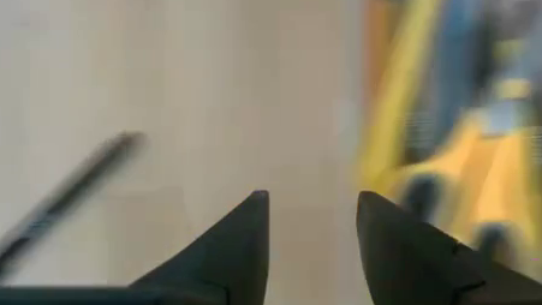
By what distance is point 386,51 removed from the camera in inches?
7.75

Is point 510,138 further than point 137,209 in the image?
No

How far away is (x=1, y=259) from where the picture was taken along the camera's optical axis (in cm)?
22.5

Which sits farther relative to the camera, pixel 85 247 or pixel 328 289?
pixel 85 247

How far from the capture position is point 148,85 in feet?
0.735

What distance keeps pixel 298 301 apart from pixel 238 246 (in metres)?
0.141

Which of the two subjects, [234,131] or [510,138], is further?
[234,131]

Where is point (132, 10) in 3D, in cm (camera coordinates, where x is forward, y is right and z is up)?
(23.0, -8.1, 8.4)

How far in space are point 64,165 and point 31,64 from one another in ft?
0.217

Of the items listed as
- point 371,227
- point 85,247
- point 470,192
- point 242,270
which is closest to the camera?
point 242,270

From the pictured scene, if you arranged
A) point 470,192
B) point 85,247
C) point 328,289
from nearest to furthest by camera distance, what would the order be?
1. point 470,192
2. point 328,289
3. point 85,247

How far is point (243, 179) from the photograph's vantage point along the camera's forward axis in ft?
0.691

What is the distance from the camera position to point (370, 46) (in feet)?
0.664

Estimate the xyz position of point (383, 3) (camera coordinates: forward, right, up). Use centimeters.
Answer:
(20.4, 6.0, 8.0)

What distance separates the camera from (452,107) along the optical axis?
0.191 meters

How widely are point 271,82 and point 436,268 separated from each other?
16.2 cm

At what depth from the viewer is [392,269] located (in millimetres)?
83

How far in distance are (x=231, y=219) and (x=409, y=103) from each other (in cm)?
13.9

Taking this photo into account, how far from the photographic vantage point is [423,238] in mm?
77

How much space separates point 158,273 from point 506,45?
19.6 centimetres

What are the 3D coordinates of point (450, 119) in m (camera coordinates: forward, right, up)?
(0.189, 0.088, 0.016)

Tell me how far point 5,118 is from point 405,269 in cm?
24.8

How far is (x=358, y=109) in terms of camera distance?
20.5 cm
